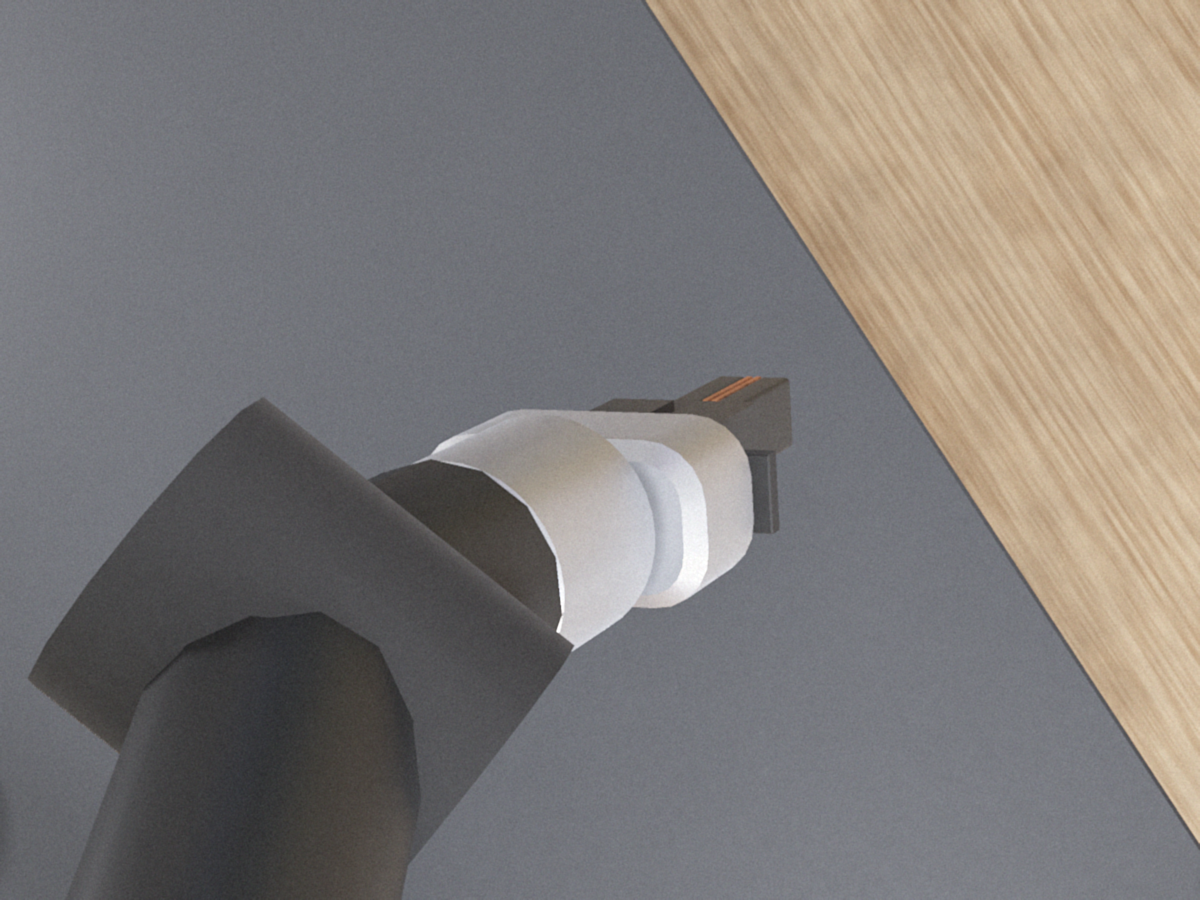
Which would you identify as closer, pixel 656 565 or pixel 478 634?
pixel 478 634

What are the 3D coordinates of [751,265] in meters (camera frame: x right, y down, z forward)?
(0.065, -0.079, 1.168)

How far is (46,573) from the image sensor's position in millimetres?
1168

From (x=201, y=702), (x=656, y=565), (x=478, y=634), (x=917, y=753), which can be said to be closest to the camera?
(x=201, y=702)

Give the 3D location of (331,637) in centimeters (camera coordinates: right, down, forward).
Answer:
(-5.7, 4.0, 58.1)

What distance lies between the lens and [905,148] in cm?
210.6

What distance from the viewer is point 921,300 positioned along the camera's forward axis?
2.106 meters

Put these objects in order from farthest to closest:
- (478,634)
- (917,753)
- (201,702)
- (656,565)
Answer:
(917,753) → (656,565) → (478,634) → (201,702)

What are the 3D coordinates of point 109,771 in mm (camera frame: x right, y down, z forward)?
(-211, 138, 1168)

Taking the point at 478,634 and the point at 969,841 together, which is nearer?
the point at 478,634

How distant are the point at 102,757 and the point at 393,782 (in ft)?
2.078

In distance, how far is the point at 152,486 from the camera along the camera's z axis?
1.168 meters

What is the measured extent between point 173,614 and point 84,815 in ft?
2.006

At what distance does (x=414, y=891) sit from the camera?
1168mm

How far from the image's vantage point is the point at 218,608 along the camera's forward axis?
1.914 ft

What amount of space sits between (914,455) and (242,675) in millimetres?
642

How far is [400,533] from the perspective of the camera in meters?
0.609

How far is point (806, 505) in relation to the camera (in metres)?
1.168

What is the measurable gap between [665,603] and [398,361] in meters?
0.451

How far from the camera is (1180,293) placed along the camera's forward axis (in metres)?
2.106

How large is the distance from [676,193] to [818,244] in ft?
3.112

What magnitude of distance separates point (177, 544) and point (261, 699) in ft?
0.151
